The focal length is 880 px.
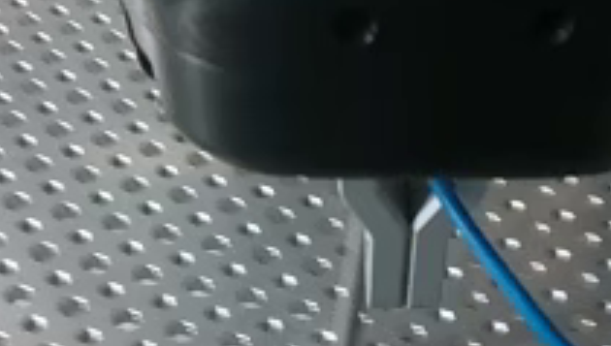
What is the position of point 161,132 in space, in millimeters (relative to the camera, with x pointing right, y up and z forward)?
(-60, 17, 375)

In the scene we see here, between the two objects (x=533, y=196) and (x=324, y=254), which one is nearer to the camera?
(x=324, y=254)

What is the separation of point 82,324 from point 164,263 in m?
0.037

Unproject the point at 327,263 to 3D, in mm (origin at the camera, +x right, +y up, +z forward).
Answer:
(8, -34, 335)

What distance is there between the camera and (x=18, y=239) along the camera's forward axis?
33.6 cm

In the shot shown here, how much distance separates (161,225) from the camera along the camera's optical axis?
1.126ft

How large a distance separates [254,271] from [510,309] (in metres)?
0.096

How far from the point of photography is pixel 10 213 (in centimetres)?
34.3

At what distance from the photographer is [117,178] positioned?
357 millimetres

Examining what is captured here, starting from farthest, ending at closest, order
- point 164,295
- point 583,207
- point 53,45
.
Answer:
point 53,45 → point 583,207 → point 164,295

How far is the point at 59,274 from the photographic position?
0.328 metres

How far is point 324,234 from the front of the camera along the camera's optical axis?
0.342m

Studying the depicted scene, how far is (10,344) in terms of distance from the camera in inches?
12.09

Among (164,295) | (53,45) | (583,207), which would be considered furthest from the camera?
(53,45)

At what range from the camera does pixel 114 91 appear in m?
0.389

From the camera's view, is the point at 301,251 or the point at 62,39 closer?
the point at 301,251

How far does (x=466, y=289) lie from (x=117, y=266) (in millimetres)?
131

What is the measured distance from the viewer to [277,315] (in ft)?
1.044

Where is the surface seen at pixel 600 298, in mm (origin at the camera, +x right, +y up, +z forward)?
(111, -47, 327)

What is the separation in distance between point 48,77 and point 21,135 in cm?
3.5

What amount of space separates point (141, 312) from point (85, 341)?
21 millimetres

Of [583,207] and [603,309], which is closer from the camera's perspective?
[603,309]
